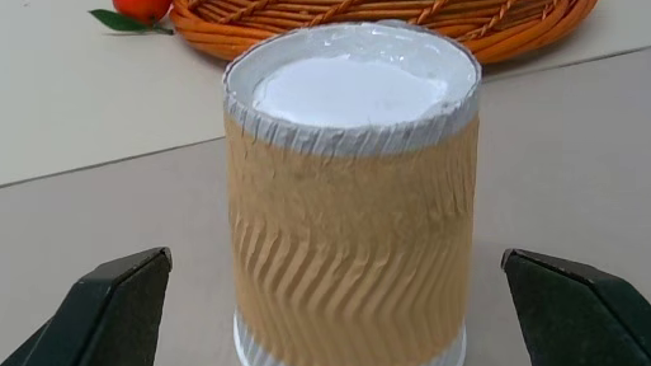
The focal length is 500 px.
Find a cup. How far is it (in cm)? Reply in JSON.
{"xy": [352, 117], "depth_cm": 9.3}
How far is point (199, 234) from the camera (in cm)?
19.0
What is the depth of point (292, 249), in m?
0.104
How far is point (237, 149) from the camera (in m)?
0.103
